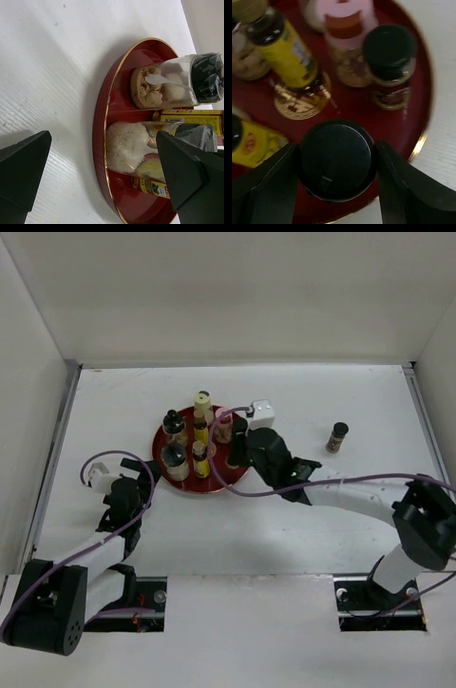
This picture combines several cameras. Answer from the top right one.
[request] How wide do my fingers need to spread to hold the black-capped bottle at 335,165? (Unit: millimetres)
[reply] 38 millimetres.
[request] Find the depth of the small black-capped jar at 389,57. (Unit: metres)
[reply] 0.206 metres.
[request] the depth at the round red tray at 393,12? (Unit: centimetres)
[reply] 32.7 centimetres.
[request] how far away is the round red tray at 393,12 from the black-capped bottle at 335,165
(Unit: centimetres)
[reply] 24.8 centimetres.
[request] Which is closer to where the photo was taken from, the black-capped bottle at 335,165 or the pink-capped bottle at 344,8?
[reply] The black-capped bottle.
